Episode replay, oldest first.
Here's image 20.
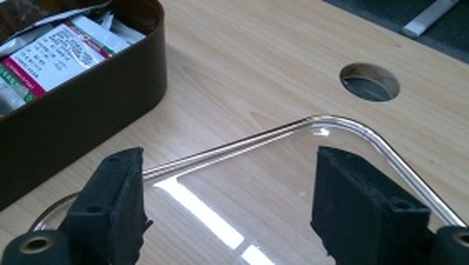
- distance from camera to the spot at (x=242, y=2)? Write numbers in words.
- Thirty-nine centimetres.
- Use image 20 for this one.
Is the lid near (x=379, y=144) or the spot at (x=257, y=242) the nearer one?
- The spot at (x=257, y=242).
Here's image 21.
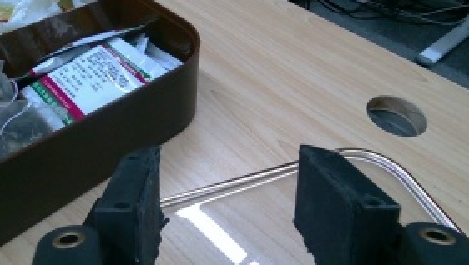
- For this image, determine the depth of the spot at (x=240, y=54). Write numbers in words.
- Thirty-six centimetres.
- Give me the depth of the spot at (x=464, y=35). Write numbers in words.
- One hundred seventy-one centimetres.
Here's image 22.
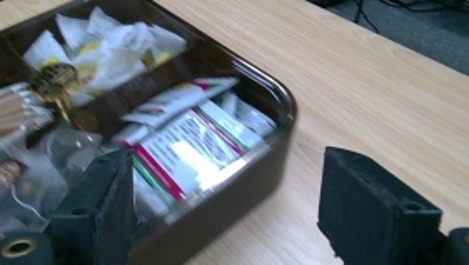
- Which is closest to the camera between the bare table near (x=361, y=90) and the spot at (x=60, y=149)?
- The spot at (x=60, y=149).
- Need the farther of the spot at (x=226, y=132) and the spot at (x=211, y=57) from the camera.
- The spot at (x=211, y=57).
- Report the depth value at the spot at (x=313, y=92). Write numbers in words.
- Thirty-five centimetres.
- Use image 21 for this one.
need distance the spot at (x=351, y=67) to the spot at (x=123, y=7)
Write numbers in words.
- Twenty-two centimetres.
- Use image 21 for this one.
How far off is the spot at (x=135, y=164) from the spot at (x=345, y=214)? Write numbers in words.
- Five centimetres.
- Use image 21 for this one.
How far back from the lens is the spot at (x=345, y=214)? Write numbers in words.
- Eight centimetres.
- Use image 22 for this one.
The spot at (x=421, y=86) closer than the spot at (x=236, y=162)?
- No.
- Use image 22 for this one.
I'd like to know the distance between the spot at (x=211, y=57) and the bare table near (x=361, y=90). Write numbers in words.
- Fifteen centimetres.
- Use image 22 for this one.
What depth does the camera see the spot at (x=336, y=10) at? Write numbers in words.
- One hundred seventy-two centimetres.
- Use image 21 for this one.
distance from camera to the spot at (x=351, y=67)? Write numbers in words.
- Thirty-seven centimetres.
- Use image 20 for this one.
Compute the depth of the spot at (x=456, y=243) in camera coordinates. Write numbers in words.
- Seven centimetres.
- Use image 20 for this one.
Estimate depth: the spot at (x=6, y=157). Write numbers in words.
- Nineteen centimetres.
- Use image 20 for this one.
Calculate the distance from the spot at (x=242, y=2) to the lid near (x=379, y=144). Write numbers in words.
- Twenty-one centimetres.
